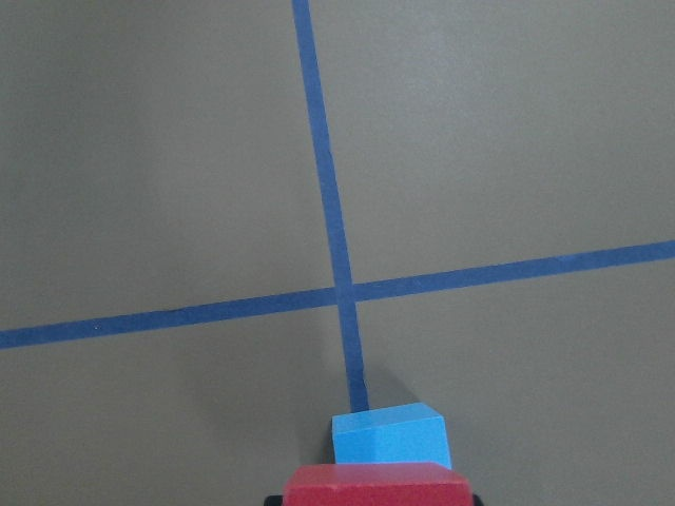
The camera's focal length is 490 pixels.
Judge whether the blue block at [389, 438] lies more than 0.4 meters away from the camera. (Y/N)
N.

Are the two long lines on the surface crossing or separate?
Crossing each other

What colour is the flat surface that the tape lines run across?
The surface is grey.

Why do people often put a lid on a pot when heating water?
A lid keeps heat in, so the water boils sooner.

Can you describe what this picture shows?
A red object is at the bottom edge in front of a light blue block, on a plain surface marked with two crossing dark blue lines.

